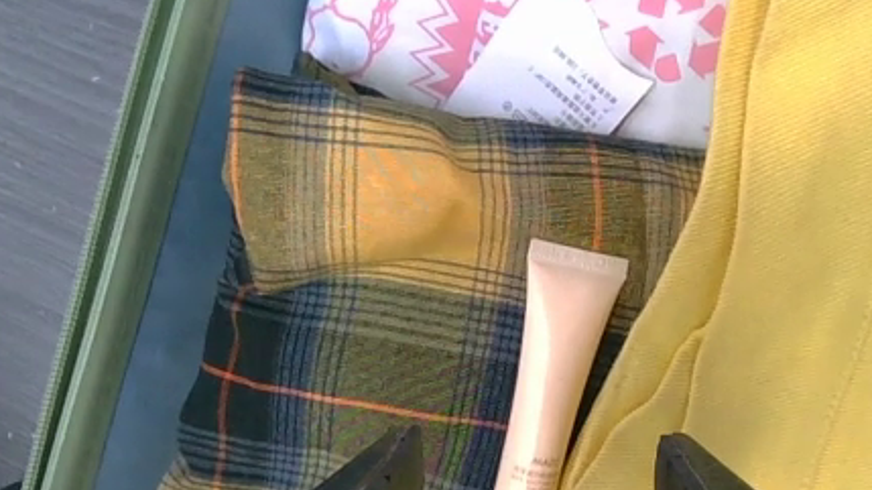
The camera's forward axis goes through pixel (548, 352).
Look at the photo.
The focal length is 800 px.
Locate the cream tube relative to the gripper fingertips. Express the answer as x, y, z in m on the camera axes x right, y down, z forward.

(0.003, -0.002, 0.086)

